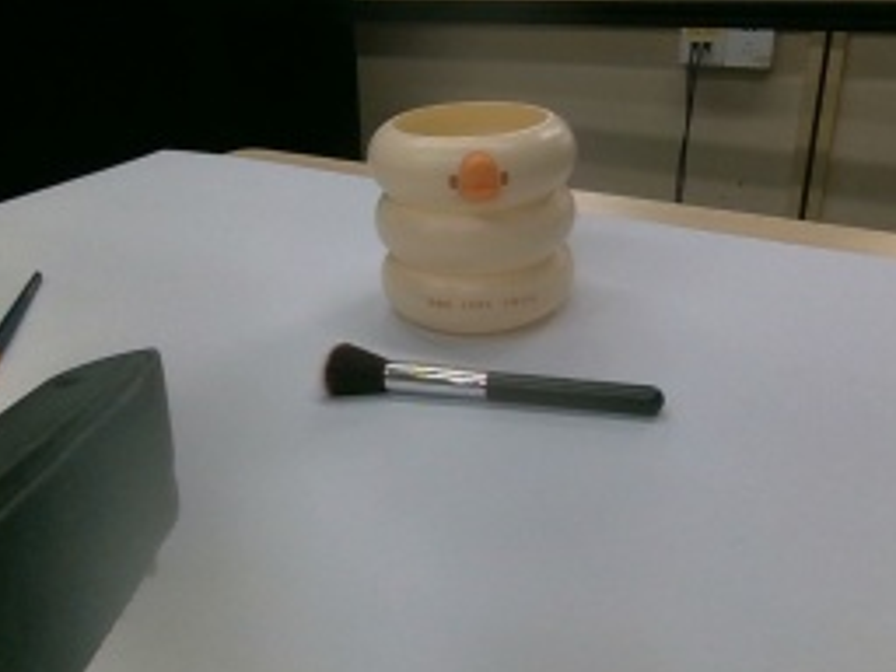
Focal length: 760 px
Would you mind estimating how wide the cream ringed holder is, in centimeters? Digits only.
9.7
Distance of the cream ringed holder from the lens, in centimeters? Digits only.
35.1
What's the z-distance of the black-handled makeup brush from the camera, in centimeters? Digits only.
32.8
